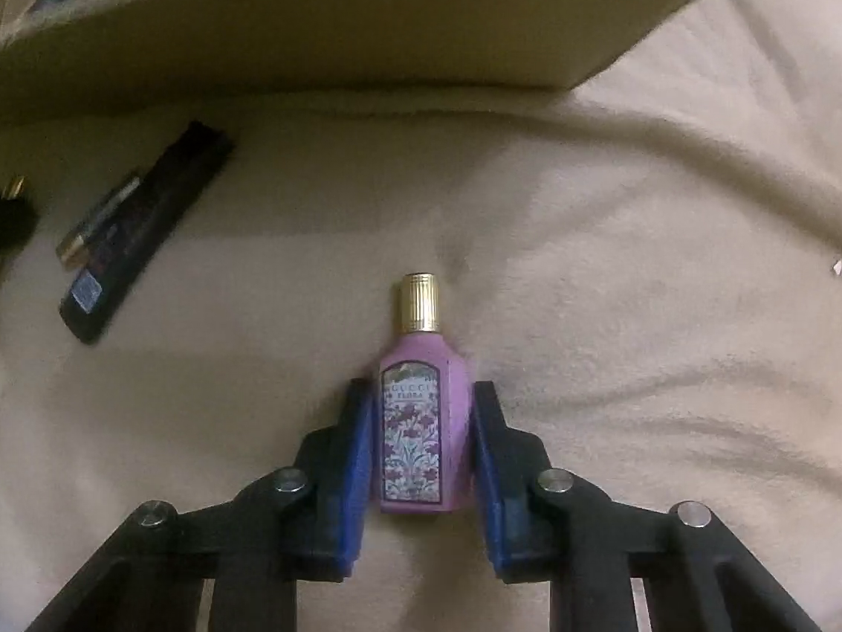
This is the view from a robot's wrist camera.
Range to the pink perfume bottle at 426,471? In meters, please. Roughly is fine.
About 0.10 meters.

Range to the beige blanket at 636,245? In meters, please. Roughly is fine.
About 0.13 meters.

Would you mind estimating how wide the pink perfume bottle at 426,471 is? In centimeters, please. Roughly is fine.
About 2 centimeters.

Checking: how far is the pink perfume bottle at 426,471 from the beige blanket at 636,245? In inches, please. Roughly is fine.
About 3 inches.

